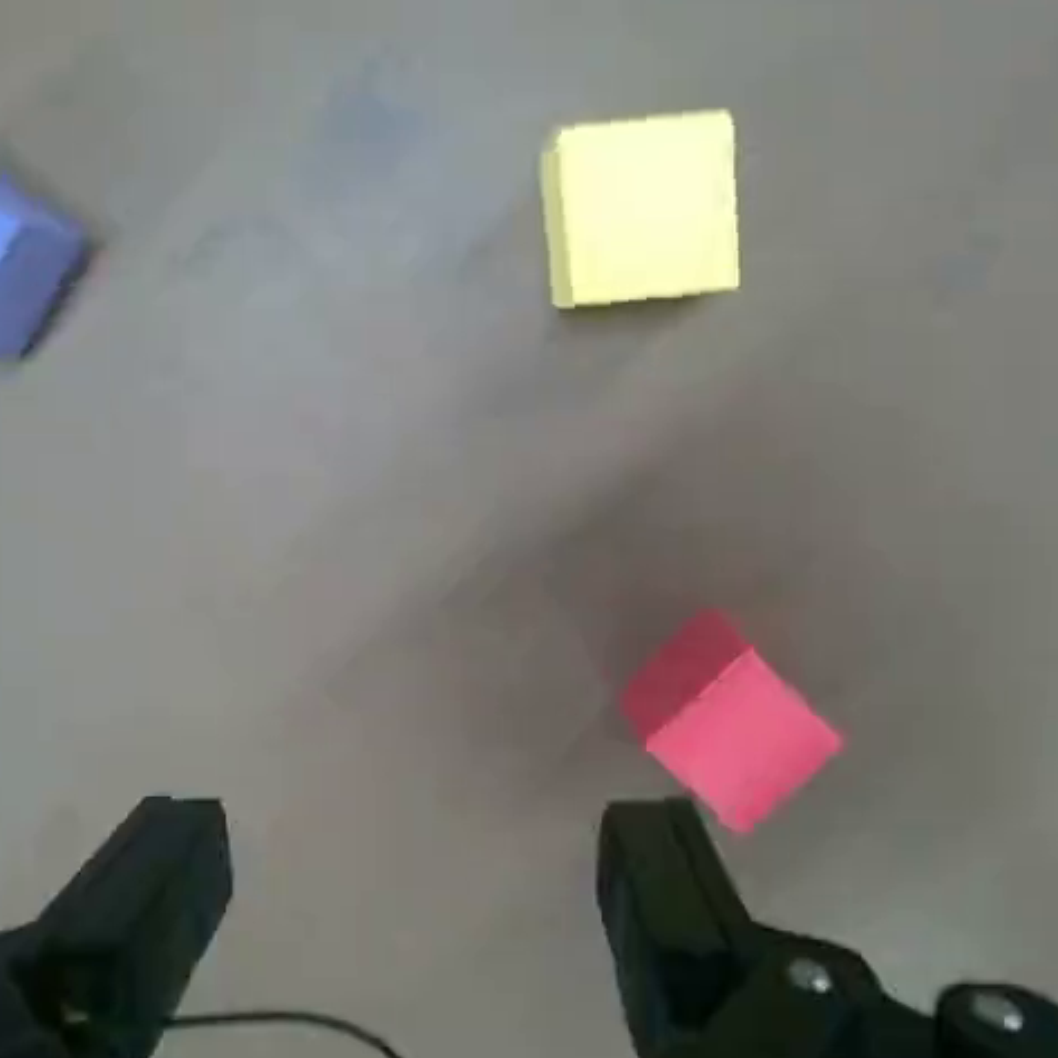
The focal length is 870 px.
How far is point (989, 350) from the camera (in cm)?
37.8
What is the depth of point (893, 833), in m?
0.430
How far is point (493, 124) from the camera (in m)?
0.354
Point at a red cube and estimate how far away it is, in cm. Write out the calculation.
Pixel: (732, 723)
Edges: (656, 655), (792, 791)
Size in pixels = √((792 − 656)² + (791 − 655)²) = 192 px
Physical size ≈ 8.1 cm
Depth = focal length × physical size ÷ size in pixels = 870 × 8.1 ÷ 192 = 36.7 cm
